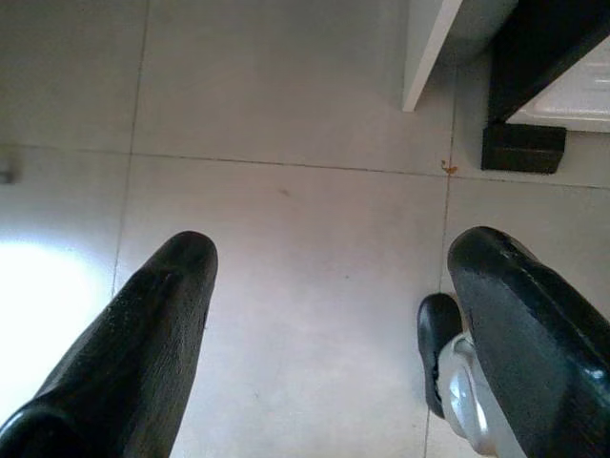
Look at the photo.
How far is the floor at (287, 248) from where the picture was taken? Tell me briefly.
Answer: The floor at (287, 248) sits 639 millimetres from the camera.
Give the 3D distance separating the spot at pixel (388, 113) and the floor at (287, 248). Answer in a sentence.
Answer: The vector from the spot at pixel (388, 113) to the floor at (287, 248) has a length of 277 millimetres.
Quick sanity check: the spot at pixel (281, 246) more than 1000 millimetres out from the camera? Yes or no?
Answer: No
